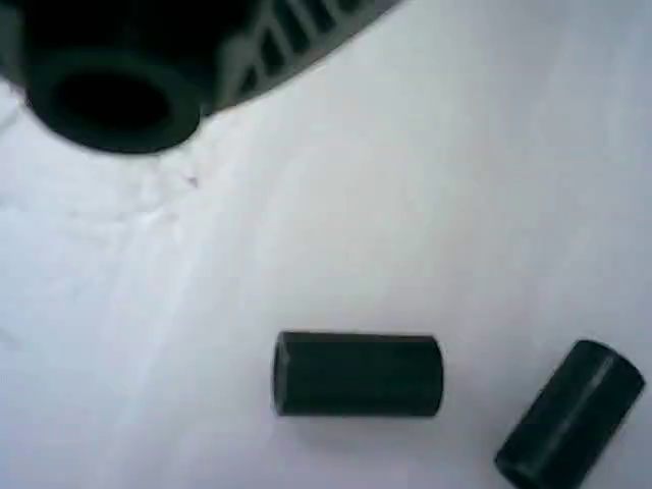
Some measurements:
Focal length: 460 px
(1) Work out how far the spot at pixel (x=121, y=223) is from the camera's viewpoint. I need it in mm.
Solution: 242 mm.
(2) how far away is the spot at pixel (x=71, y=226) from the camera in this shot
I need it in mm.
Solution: 242 mm.
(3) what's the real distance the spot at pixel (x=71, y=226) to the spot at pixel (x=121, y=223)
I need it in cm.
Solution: 2.6 cm.
